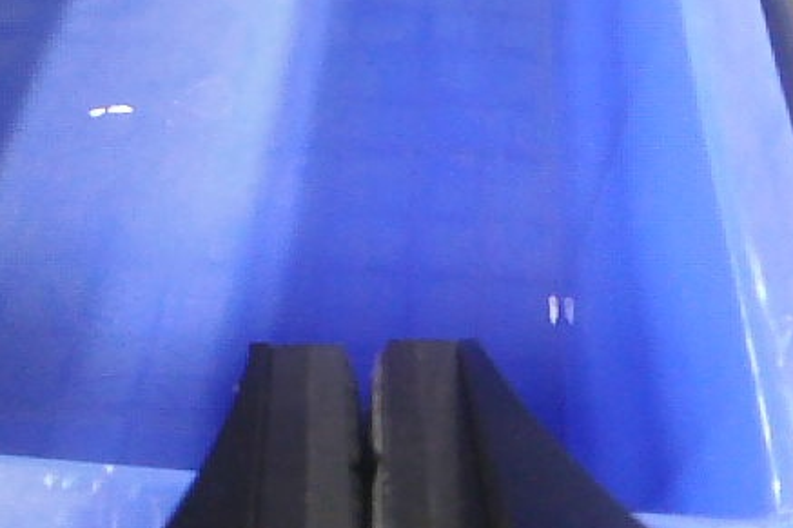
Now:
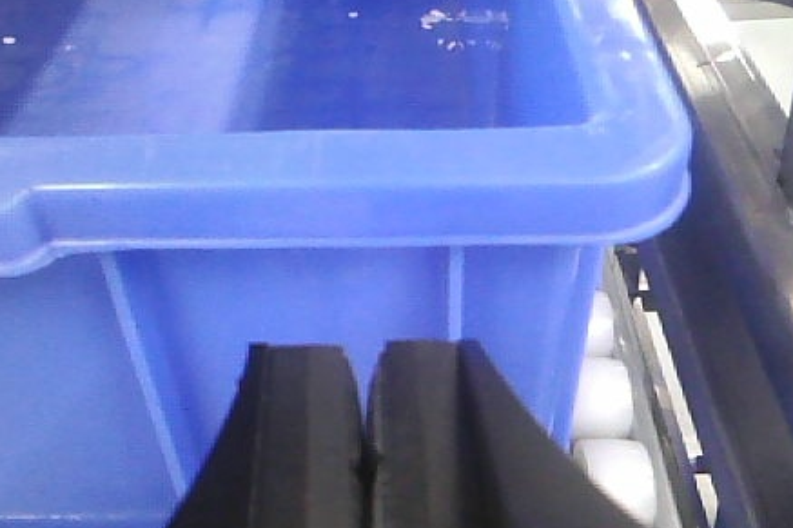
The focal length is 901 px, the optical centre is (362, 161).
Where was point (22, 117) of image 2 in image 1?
[63, 40]
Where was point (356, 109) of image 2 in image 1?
[428, 51]
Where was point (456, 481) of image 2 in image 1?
on the gripper
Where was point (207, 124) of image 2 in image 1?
[265, 61]
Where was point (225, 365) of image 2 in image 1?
out of view
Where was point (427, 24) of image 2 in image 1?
out of view
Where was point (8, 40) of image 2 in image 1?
out of view
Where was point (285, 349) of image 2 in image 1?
on the gripper
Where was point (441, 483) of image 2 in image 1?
on the gripper
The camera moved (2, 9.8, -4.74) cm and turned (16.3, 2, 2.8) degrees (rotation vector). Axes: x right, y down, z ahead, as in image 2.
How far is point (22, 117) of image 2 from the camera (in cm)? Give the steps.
In image 1: (63, 40)
Lens distortion: small
Without the rotation = (63, 40) rotated by (-16.3, -2, -2.8) degrees = (27, 314)
Shift in y = 314 - 117 = 197 px
Pixels from centre = 314 - 161 = 153 px
Depth = (focal length · move down - pixels from centre · move ahead) / shift = (901 · 9.8 - 153 · (-4.74)) / 197 = (8829.8 - (-725.22)) / 197 = 9555.02 / 197 = 48.5 cm
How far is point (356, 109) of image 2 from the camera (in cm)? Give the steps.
In image 1: (428, 51)
Lens distortion: small
Without the rotation = (428, 51) rotated by (-16.3, -2, -2.8) degrees = (397, 307)
Shift in y = 307 - 109 = 198 px
Pixels from centre = 307 - 161 = 146 px
Depth = (focal length · move down - pixels from centre · move ahead) / shift = (901 · 9.8 - 146 · (-4.74)) / 198 = (8829.8 - (-692.04)) / 198 = 9521.84 / 198 = 48.1 cm
